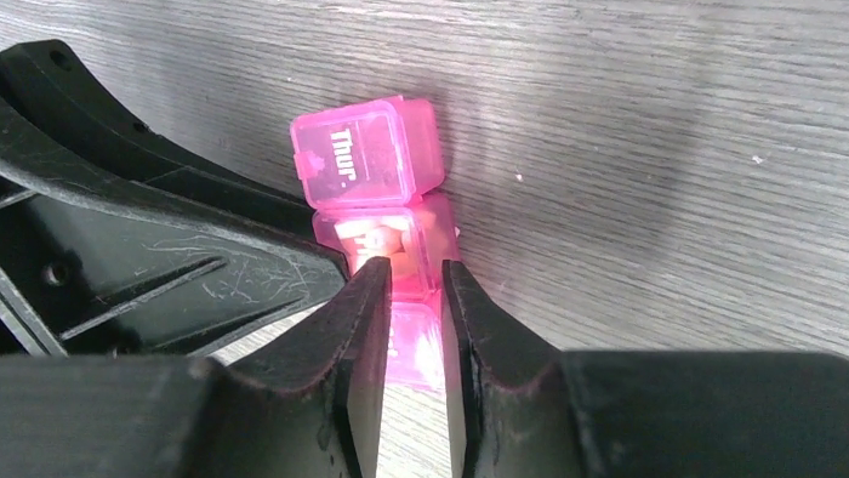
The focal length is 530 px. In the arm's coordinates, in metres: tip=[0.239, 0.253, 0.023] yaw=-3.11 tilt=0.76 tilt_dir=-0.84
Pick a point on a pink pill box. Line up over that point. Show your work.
Pink pill box: at (414, 342)
Going straight down, the gripper lands at: (412, 270)
Offset right in the picture ≈ 0.002 m
Offset up in the picture ≈ -0.022 m
Picture right, in the arm's axes = (cos(yaw), sin(yaw)) = (cos(-3.11), sin(-3.11)) = (-1.000, -0.032)
Picture up, in the arm's axes = (-sin(yaw), cos(yaw)) = (0.032, -1.000)
Move = offset right · picture right + offset up · picture up = 0.002 · (-1.000, -0.032) + (-0.022) · (0.032, -1.000) = (-0.003, 0.022) m
Goal = tip + move = (0.239, 0.253) + (-0.003, 0.022) = (0.236, 0.275) m
Distance to move = √((-0.003)² + 0.022²) = 0.022 m
Lined up before the move (within 0.02 m)? 0.022 ≥ 0.02, so no
